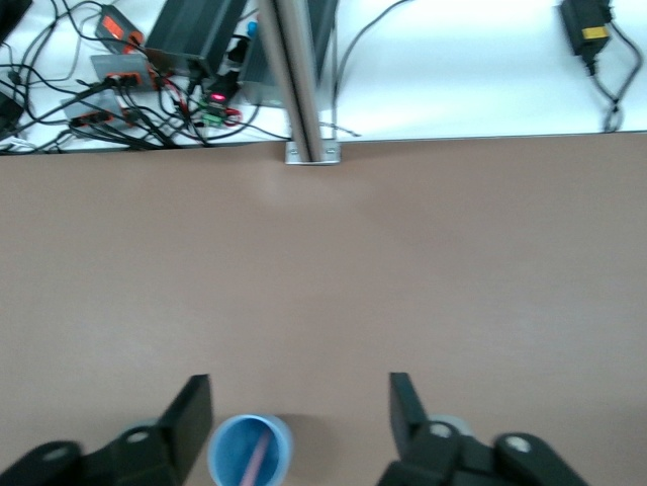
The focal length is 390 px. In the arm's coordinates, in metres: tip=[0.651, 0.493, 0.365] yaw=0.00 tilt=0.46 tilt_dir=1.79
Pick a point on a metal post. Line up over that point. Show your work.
Metal post: pixel (286, 35)
Going straight down, the gripper lands at: (346, 382)
Offset right in the picture: about -0.033 m
Offset up in the picture: about 0.311 m
Picture right, in the arm's axes = (cos(yaw), sin(yaw)) = (cos(0.00), sin(0.00)) = (1.000, 0.000)
Picture up, in the arm's axes = (-sin(yaw), cos(yaw)) = (0.000, 1.000)
Move = offset right * picture right + offset up * picture up = -0.033 * (1.000, 0.000) + 0.311 * (0.000, 1.000) = (-0.033, 0.311) m
Goal = tip + move = (0.651, 0.493) + (-0.033, 0.311) = (0.618, 0.804) m
Distance to move = sqrt((-0.033)^2 + 0.311^2) = 0.313 m
Lined up before the move (within 0.02 m)? 0.313 >= 0.02, so no
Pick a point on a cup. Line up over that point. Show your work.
Cup: pixel (235, 440)
Going straight down, the gripper lands at: (346, 382)
Offset right in the picture: about -0.125 m
Offset up in the picture: about -0.061 m
Picture right, in the arm's axes = (cos(yaw), sin(yaw)) = (cos(0.00), sin(0.00)) = (1.000, 0.000)
Picture up, in the arm's axes = (-sin(yaw), cos(yaw)) = (0.000, 1.000)
Move = offset right * picture right + offset up * picture up = -0.125 * (1.000, 0.000) + (-0.061) * (0.000, 1.000) = (-0.125, -0.061) m
Goal = tip + move = (0.651, 0.493) + (-0.125, -0.061) = (0.526, 0.432) m
Distance to move = sqrt((-0.125)^2 + (-0.061)^2) = 0.139 m
Lined up before the move (within 0.02 m)? 0.139 >= 0.02, so no
